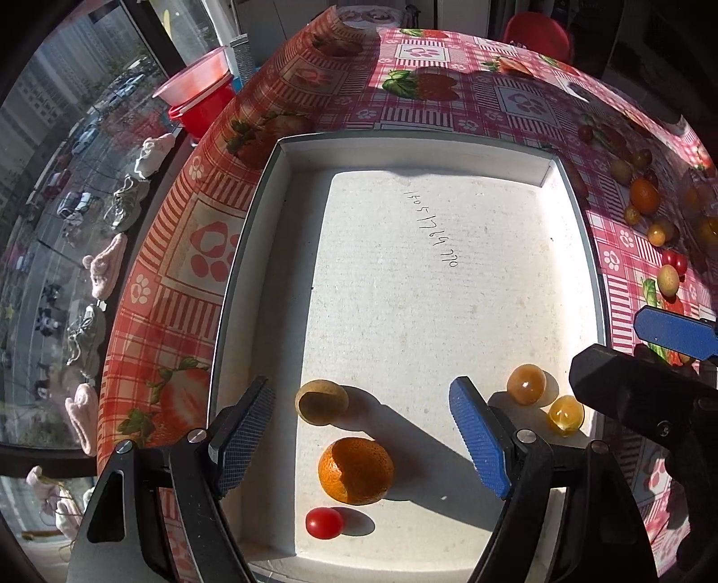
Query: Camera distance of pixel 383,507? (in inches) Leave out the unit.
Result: 5.0
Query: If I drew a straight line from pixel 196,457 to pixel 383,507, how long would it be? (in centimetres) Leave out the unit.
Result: 11.5
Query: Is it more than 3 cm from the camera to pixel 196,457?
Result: yes
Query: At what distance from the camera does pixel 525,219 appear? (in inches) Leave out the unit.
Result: 6.6
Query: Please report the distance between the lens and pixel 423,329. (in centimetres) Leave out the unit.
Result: 15.5
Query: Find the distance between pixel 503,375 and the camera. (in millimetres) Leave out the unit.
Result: 142
